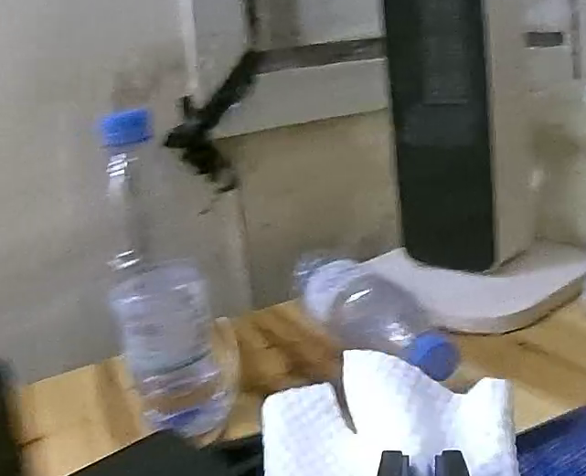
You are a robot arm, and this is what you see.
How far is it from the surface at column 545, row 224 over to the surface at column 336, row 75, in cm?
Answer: 27.3 cm
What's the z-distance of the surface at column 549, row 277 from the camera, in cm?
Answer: 58.6 cm
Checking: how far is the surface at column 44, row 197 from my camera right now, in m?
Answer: 0.634 m
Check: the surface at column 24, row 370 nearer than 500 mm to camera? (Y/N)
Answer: N
